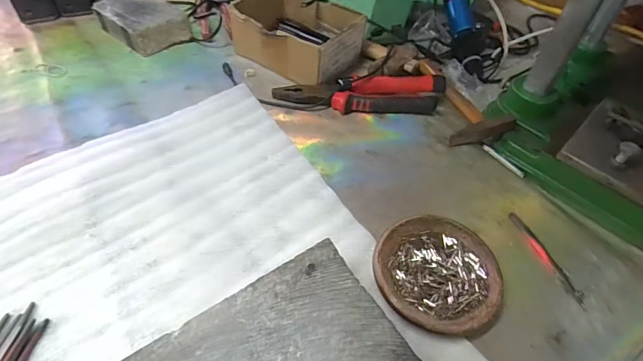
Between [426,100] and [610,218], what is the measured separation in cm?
24.1

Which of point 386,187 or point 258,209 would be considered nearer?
point 258,209

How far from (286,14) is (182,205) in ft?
1.29

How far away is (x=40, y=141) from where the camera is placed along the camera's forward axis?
0.45 m

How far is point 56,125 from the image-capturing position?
1.527 feet

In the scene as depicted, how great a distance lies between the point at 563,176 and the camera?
44.8 cm

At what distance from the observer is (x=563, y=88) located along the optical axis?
60.2 centimetres

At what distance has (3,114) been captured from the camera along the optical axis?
46.8 cm

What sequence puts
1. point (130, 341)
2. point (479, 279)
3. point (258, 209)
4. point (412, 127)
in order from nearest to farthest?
point (130, 341) → point (479, 279) → point (258, 209) → point (412, 127)

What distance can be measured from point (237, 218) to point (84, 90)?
29.9cm

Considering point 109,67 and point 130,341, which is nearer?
point 130,341

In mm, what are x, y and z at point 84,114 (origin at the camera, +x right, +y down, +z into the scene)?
(-288, -81, 481)

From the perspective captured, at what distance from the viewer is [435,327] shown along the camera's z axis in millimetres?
313

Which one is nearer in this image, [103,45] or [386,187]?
[386,187]

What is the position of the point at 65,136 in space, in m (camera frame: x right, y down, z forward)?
(-0.296, -0.051, 0.457)

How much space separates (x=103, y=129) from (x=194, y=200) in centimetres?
17.0

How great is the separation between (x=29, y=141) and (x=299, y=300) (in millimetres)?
379

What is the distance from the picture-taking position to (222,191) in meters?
0.40

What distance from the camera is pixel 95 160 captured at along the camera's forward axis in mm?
410

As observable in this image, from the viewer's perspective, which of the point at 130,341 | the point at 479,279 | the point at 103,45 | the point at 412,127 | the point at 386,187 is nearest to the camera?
the point at 130,341

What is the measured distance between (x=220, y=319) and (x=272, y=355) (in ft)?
0.14

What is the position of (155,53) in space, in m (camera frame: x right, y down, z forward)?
(-0.245, -0.188, 0.583)

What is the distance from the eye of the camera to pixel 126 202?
15.21 inches
